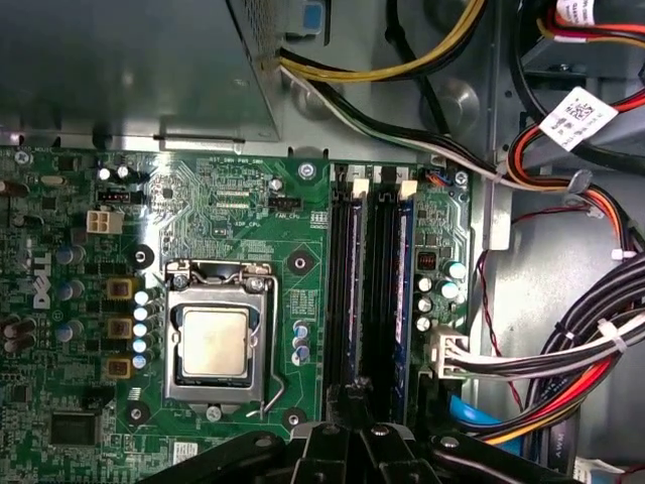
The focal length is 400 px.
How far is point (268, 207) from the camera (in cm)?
18.6
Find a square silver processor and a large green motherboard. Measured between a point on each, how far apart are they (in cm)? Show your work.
Square silver processor: at (214, 352), depth ≈ 18.4 cm
Large green motherboard: at (179, 301), depth ≈ 18.3 cm
Gap in the image plane ≈ 2.8 cm
Depth gap = 18.4 − 18.3 = 0.1 cm
Distance = √(gap in the image plane² + depth gap²) = √(2.8² + 0.1²) = 2.8 cm
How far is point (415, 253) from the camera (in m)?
0.182
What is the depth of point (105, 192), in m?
0.184
